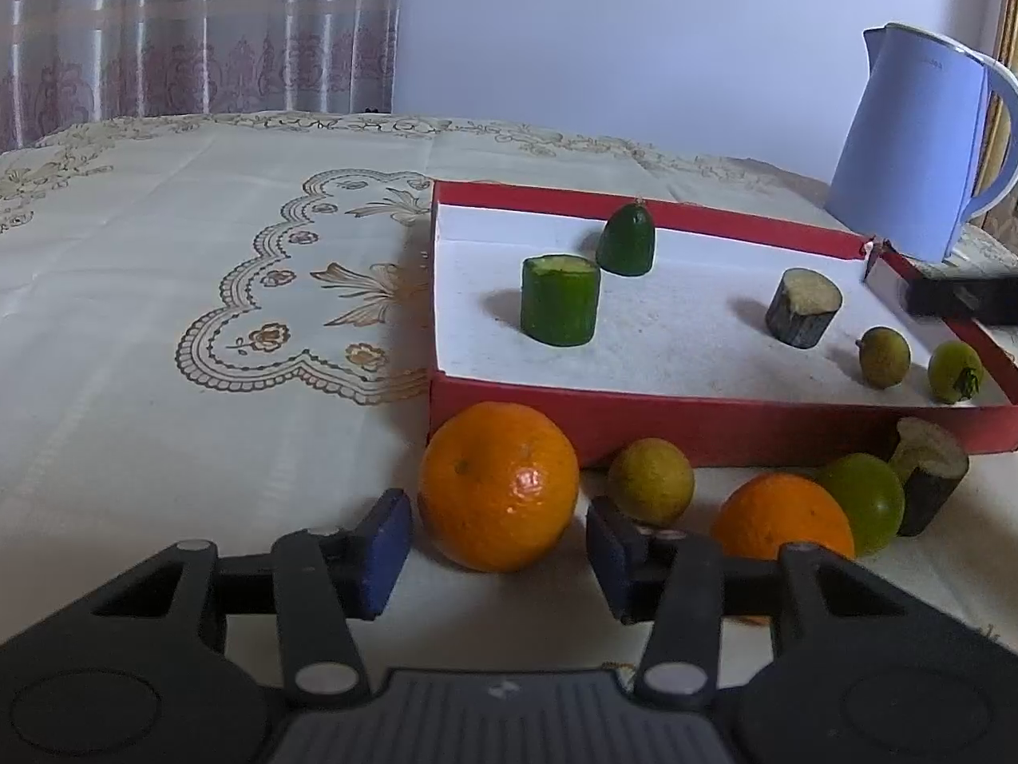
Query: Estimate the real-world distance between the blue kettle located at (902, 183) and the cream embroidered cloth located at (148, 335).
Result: 61.0 centimetres
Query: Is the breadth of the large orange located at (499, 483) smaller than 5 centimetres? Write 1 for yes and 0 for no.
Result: 1
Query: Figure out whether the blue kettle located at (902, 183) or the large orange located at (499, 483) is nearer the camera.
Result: the large orange
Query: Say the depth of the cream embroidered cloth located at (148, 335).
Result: 22.3 centimetres
